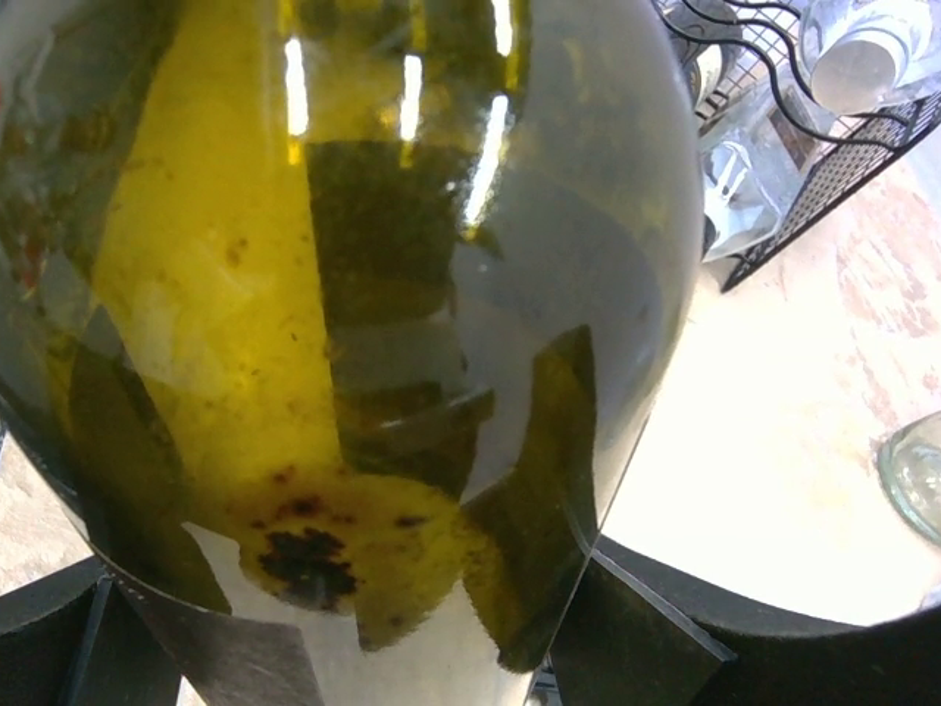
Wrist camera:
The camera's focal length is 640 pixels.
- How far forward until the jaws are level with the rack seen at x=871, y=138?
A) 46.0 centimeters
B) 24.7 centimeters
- B)
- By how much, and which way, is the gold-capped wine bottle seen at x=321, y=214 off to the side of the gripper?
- left by 0.3 centimeters
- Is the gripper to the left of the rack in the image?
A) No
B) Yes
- B)
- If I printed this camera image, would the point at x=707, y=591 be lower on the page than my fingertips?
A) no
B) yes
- B)
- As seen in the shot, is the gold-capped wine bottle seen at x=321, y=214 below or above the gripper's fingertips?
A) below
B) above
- B)
